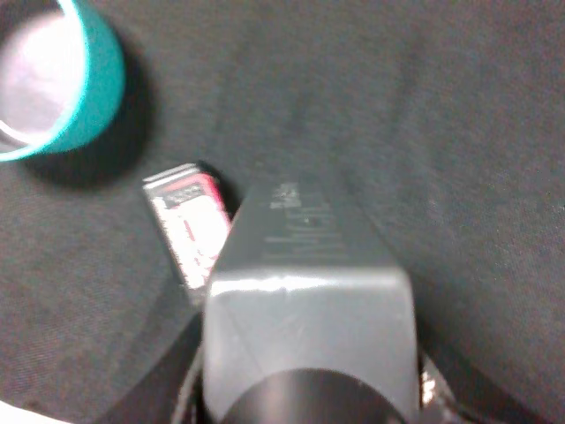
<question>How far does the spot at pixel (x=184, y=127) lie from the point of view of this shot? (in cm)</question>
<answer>approx. 35.1 cm</answer>
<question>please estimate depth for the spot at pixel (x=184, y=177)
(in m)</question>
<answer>approx. 0.317 m</answer>
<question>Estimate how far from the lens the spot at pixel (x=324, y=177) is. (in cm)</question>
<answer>approx. 34.9 cm</answer>
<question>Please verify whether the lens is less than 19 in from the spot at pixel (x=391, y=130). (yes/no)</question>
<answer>yes</answer>
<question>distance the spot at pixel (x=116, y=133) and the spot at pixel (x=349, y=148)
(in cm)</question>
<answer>approx. 15.2 cm</answer>
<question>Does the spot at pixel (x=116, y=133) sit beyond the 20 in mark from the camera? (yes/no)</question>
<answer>no</answer>
